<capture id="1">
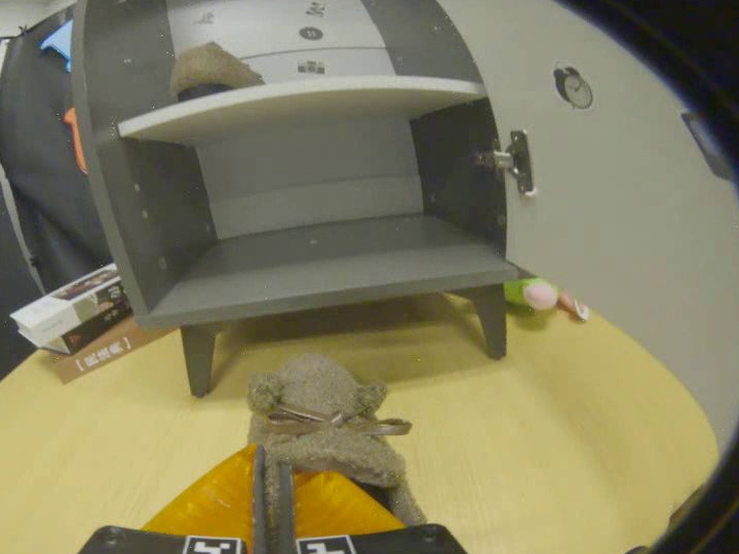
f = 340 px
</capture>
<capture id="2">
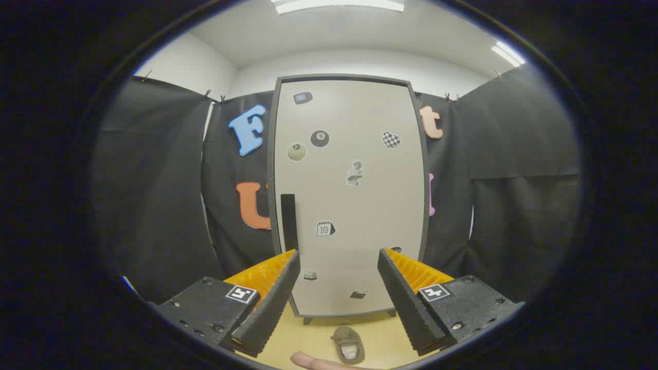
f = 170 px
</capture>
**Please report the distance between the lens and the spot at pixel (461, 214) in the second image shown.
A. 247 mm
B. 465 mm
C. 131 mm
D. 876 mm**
D. 876 mm

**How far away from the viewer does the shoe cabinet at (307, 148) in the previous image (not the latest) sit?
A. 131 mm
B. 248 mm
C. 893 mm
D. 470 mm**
D. 470 mm

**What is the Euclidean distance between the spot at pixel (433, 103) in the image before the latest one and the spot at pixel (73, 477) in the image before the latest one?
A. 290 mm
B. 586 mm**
B. 586 mm

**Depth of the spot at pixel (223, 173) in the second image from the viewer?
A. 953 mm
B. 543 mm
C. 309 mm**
A. 953 mm

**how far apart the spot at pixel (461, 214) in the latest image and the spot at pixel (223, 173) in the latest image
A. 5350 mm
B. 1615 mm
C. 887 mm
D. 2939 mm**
B. 1615 mm

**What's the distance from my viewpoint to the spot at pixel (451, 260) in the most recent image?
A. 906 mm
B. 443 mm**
A. 906 mm

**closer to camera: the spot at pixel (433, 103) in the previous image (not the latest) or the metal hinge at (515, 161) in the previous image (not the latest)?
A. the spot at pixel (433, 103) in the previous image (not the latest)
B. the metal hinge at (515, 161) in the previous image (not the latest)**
B. the metal hinge at (515, 161) in the previous image (not the latest)

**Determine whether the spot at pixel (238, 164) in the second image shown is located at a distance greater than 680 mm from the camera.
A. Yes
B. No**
A. Yes

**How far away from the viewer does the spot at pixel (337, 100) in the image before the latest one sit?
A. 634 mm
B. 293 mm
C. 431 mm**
B. 293 mm

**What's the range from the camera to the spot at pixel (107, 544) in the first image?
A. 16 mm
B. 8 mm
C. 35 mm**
C. 35 mm

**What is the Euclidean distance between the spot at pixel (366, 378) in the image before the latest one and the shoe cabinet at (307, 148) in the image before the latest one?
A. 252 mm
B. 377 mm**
B. 377 mm

